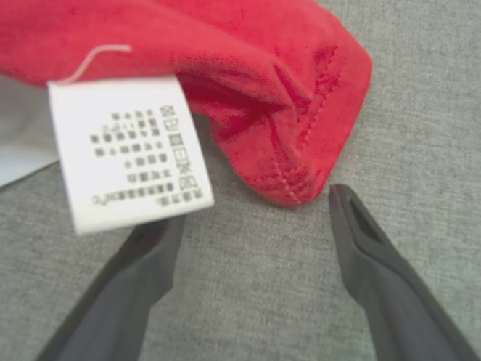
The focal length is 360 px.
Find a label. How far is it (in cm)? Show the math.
Position in the image: (132, 163)
Edge pixels: (116, 79), (145, 222)
Apparent span = sqrt((145 - 116)**2 + (222 - 79)**2) = 146 px
Physical span ~ 3.0 cm
Depth = focal length * physical span / apparent span = 360 * 3.0 / 146 = 7.4 cm
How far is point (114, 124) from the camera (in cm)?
6.9
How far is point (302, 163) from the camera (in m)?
0.095
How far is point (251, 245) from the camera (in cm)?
10.3
